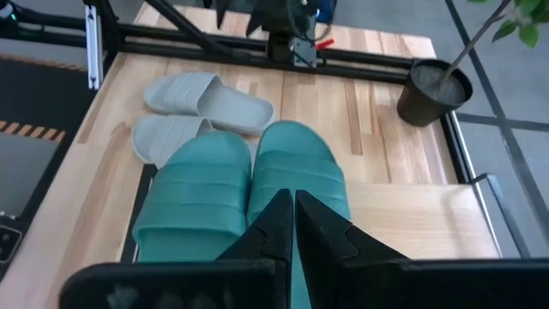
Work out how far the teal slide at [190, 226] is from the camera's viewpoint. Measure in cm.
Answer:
The camera is 24.6 centimetres from the teal slide at [190, 226].
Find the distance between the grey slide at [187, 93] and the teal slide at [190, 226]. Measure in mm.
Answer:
Approximately 318 millimetres.
